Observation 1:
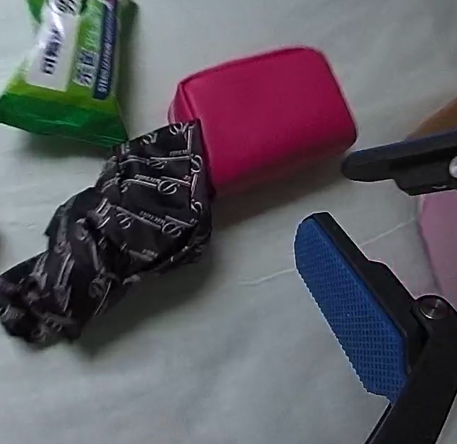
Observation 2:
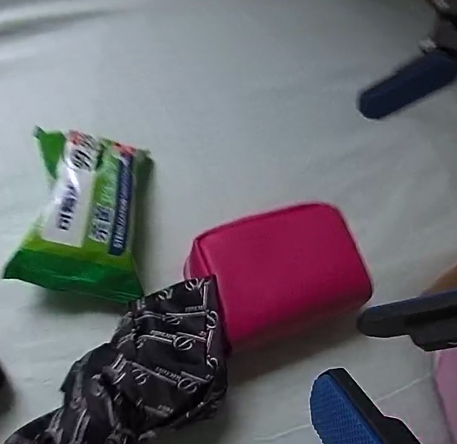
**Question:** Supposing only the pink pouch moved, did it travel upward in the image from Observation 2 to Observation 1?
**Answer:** yes

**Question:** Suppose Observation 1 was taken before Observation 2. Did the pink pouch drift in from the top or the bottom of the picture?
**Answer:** the top

